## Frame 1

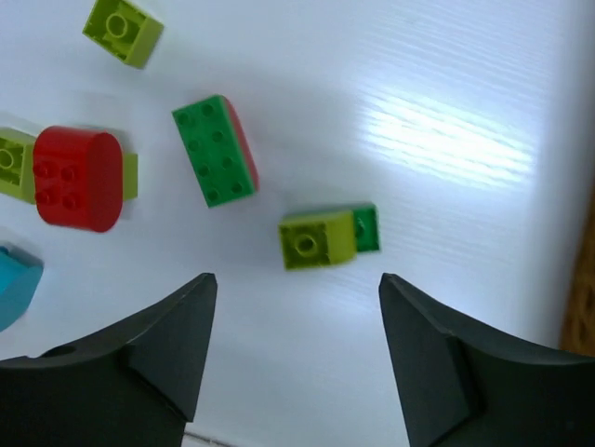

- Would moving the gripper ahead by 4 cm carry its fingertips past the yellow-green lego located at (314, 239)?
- no
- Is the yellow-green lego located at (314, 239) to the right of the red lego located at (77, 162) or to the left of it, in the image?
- right
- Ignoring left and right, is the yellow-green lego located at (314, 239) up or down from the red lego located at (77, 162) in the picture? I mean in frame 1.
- down
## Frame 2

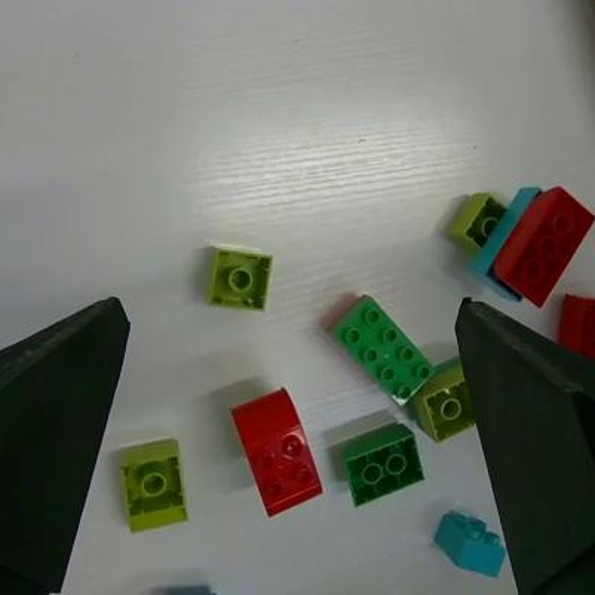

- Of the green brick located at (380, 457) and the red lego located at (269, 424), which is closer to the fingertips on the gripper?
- the red lego
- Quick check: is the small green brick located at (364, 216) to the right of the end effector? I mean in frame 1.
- yes
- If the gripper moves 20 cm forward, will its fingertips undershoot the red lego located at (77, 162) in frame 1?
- no
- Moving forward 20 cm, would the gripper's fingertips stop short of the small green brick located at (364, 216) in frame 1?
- no
